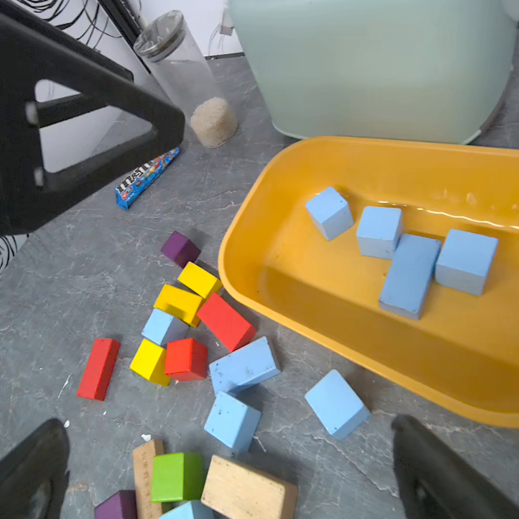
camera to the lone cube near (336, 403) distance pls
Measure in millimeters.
I'd estimate 231 millimeters.
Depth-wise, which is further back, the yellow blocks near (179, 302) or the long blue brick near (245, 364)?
That would be the yellow blocks.
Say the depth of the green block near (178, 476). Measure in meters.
0.257 meters from the camera.
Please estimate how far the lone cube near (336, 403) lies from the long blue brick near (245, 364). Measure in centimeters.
Estimated: 8.6 centimeters.
